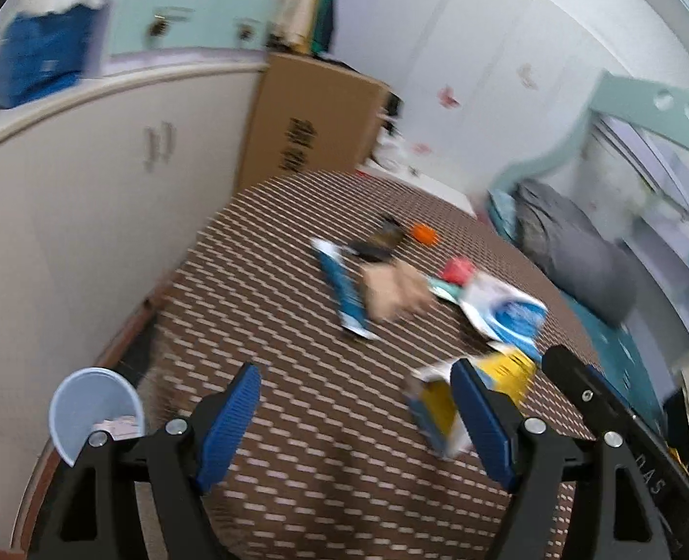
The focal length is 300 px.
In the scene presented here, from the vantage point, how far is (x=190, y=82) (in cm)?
59.4

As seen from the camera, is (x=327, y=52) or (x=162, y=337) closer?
(x=162, y=337)

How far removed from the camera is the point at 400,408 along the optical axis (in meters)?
0.190

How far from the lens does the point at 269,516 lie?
11.5cm

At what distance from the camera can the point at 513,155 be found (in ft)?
4.792

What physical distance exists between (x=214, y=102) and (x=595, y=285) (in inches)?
69.36

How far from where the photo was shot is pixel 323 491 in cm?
13.4

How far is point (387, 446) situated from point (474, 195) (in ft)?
5.962

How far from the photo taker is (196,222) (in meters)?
1.024

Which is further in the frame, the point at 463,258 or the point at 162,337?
the point at 463,258

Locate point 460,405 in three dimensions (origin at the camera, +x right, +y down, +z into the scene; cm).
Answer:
(4.1, 4.5, 9.5)

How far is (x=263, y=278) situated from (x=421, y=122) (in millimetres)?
1624

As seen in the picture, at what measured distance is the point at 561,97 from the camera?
3.750 feet

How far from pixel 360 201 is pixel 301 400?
0.289 meters

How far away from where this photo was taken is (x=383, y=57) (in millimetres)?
1297

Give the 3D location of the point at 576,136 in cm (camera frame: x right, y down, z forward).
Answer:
(137.0, -87.1, 123.4)

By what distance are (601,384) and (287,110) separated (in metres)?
1.144

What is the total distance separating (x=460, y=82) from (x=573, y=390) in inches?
68.11

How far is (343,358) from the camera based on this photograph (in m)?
0.205

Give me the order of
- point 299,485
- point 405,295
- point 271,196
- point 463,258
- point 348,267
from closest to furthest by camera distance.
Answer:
point 299,485
point 405,295
point 348,267
point 271,196
point 463,258

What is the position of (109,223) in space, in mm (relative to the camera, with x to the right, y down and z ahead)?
(-575, -140, 557)

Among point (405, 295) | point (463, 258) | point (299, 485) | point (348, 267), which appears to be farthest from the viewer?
point (463, 258)

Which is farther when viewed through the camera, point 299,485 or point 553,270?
point 553,270
